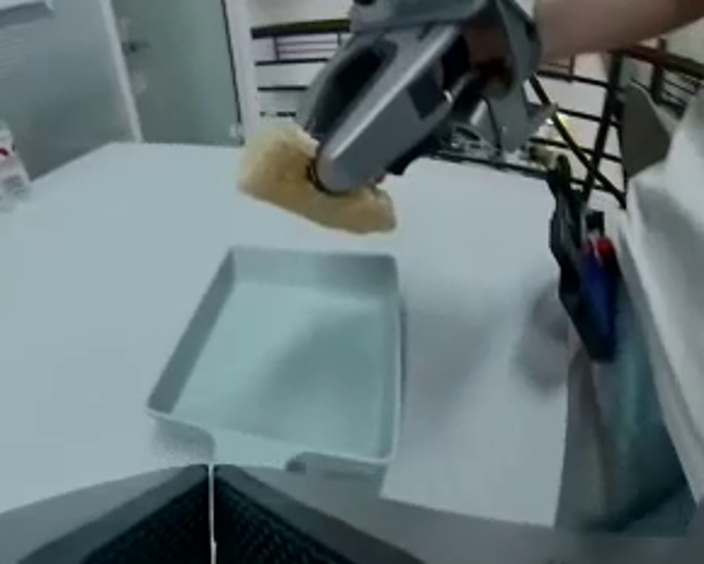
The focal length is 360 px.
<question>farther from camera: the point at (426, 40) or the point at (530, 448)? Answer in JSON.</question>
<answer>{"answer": "point at (530, 448)"}</answer>
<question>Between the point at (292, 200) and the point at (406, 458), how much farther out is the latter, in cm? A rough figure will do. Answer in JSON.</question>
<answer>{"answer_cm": 6}</answer>
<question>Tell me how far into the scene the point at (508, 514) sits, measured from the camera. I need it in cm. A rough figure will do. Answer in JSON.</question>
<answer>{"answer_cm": 22}</answer>
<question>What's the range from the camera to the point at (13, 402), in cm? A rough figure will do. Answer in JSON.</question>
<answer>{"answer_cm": 21}</answer>
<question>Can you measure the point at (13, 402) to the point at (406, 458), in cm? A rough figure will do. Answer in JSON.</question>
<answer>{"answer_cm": 32}</answer>
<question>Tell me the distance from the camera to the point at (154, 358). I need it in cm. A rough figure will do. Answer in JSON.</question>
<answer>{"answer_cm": 28}</answer>
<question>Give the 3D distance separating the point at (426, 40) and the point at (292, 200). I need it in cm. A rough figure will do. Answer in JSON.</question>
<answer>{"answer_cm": 10}</answer>
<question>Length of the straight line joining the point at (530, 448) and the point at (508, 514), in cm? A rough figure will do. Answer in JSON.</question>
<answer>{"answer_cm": 5}</answer>
